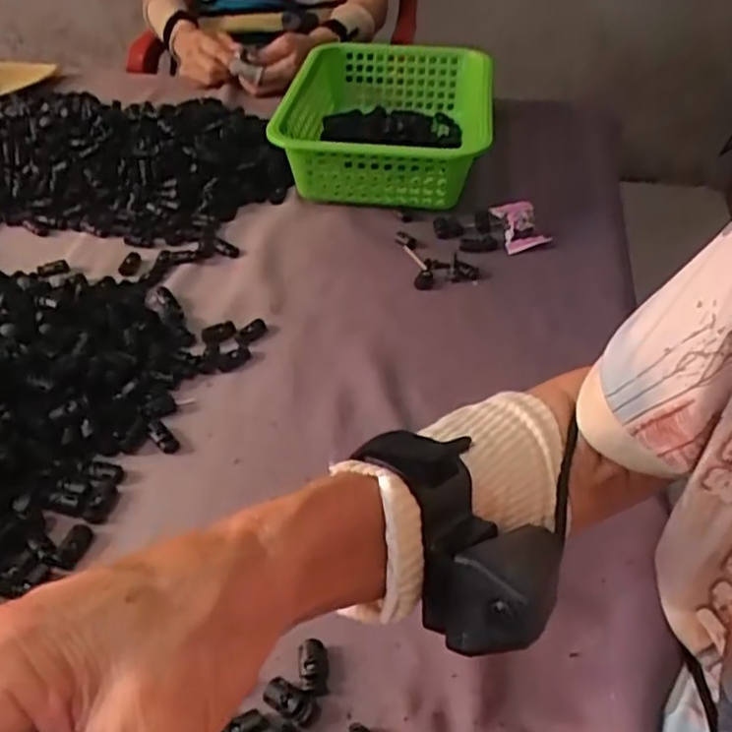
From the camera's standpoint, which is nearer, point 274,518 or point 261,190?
point 274,518

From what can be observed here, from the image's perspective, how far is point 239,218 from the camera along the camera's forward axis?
719 mm

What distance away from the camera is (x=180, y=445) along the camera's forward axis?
49.6 cm

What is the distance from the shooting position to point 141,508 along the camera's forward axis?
0.462 metres

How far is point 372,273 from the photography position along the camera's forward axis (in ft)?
2.149

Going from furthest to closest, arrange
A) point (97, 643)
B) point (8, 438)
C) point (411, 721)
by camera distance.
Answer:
point (8, 438), point (411, 721), point (97, 643)

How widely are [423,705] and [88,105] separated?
0.699 metres

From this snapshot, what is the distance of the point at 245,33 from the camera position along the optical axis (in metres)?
1.032

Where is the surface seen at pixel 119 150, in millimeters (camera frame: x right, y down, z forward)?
(-260, -228, 740)

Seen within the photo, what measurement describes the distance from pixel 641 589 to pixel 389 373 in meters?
0.246

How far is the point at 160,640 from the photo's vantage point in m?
0.168

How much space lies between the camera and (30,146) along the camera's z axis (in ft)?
2.456

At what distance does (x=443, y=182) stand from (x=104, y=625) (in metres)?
0.609

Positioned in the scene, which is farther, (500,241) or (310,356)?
(500,241)

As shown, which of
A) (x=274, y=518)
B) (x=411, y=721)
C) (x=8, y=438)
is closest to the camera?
(x=274, y=518)

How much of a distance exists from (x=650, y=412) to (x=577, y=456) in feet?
0.140

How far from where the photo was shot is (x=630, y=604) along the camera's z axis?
40.2cm

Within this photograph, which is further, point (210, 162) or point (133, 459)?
point (210, 162)

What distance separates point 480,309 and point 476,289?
0.026 m

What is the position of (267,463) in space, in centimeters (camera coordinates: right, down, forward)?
(-7.0, 6.9, 49.5)

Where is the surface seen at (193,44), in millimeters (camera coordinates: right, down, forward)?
(-237, -442, 964)

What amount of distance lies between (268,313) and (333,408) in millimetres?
118

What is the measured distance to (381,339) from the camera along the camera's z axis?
1.931ft
